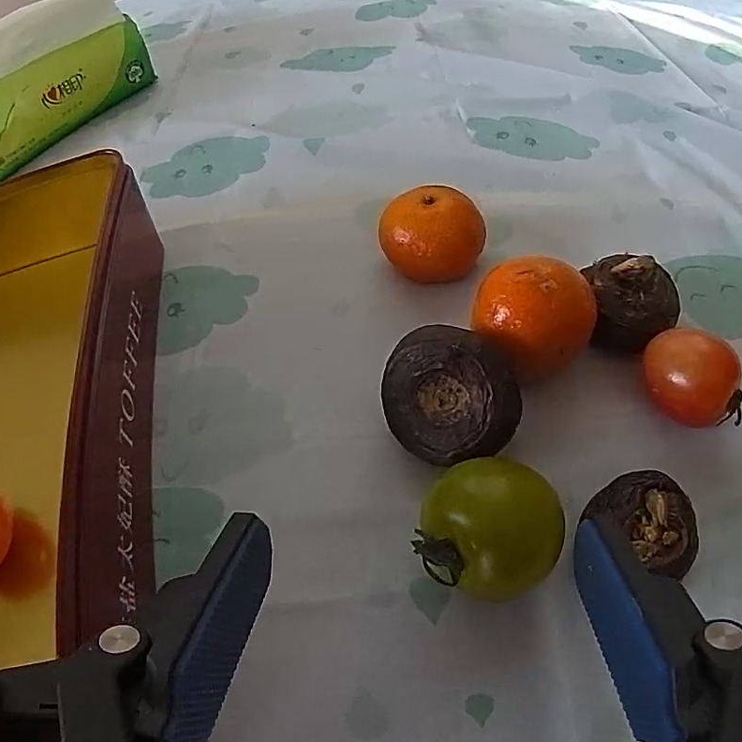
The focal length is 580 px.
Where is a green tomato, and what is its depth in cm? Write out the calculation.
Position in the image: (488, 521)
Opposite edges: (463, 591), (520, 462)
Span in pixels = sqrt((520 - 463)^2 + (591 - 462)^2) = 141 px
True span ≈ 3.4 cm
Depth = focal length * true span / span in pixels = 580 * 3.4 / 141 = 14.0 cm
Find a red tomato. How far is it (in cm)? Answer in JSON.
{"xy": [691, 373], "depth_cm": 16.0}
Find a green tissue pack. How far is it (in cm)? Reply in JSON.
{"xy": [62, 60], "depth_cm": 26.1}
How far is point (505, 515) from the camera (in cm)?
13.1
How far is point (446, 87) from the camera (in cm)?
30.1
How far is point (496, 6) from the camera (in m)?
0.388
